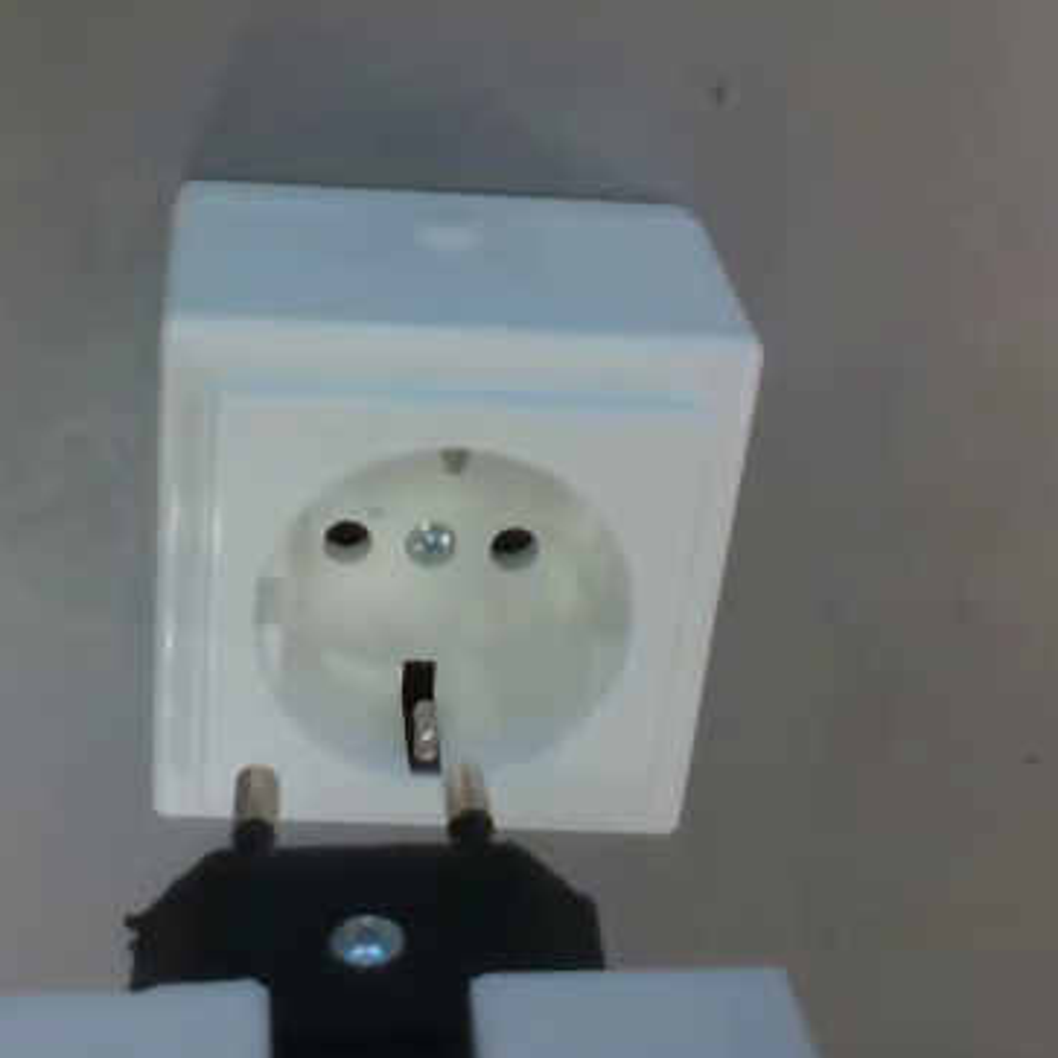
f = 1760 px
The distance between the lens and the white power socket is 7 inches.
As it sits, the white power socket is 2 inches tall.
